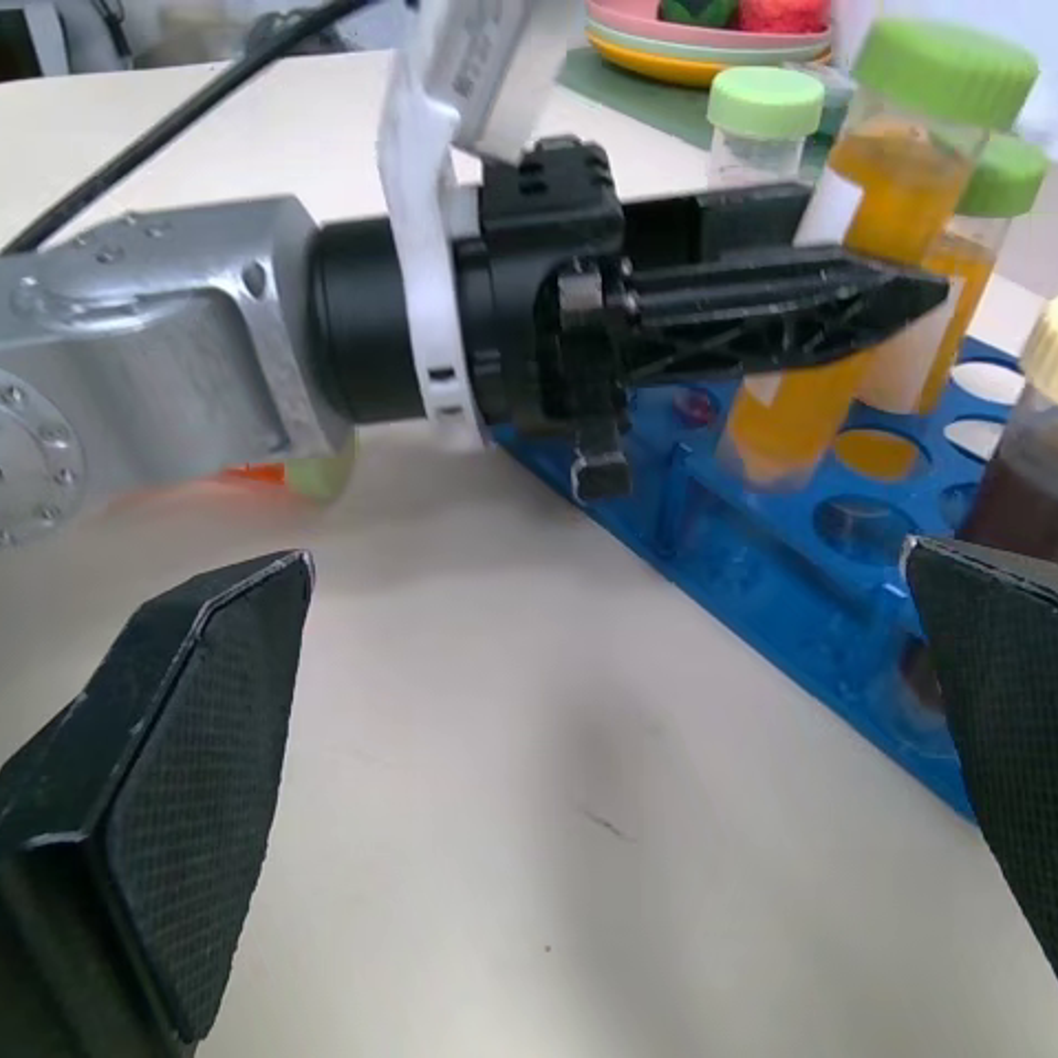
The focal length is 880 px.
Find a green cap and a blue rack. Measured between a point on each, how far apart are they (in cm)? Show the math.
Green cap: pixel (944, 71), depth ≈ 17.8 cm
Blue rack: pixel (792, 571), depth ≈ 23.4 cm
Gap in the image plane ≈ 10.7 cm
Depth gap = 23.4 − 17.8 = 5.6 cm
Distance = √(gap in the image plane² + depth gap²) = √(10.7² + 5.6²) = 12.1 cm
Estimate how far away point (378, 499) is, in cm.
28.7
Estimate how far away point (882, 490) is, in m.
0.232
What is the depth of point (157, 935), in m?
0.062
